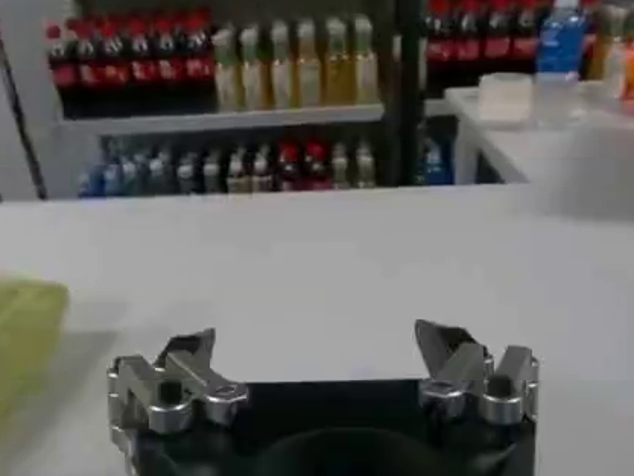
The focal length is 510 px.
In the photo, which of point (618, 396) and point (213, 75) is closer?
point (618, 396)

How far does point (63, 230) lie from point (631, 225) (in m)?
0.622

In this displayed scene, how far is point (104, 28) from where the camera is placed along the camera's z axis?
1.264 metres

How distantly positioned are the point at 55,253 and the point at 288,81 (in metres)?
0.890

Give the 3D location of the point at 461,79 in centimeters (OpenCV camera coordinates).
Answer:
(36.9, -40.5, 129.0)

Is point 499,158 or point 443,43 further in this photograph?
point 443,43

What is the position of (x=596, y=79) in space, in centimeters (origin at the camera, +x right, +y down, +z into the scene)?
(70.6, -39.9, 127.1)

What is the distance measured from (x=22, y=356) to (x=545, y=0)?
4.481 feet

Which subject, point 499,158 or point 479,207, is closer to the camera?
point 479,207

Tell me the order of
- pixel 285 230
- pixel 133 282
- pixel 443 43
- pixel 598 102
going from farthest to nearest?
pixel 443 43, pixel 598 102, pixel 285 230, pixel 133 282

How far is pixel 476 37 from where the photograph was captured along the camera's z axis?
124.4cm

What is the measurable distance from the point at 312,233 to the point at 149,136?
1.170 m

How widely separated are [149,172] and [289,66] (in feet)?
1.651

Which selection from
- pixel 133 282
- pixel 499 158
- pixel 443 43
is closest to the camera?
pixel 133 282

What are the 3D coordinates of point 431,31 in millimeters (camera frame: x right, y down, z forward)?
(281, -510, 1238)

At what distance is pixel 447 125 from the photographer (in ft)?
4.740

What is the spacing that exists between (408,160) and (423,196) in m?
0.669

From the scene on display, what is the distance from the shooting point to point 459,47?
1250mm

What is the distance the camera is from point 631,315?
0.387 m

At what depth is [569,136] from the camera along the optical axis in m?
0.802

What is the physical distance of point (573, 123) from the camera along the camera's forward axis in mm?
860

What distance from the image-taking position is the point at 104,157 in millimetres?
1558

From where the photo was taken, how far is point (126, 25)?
4.139 feet
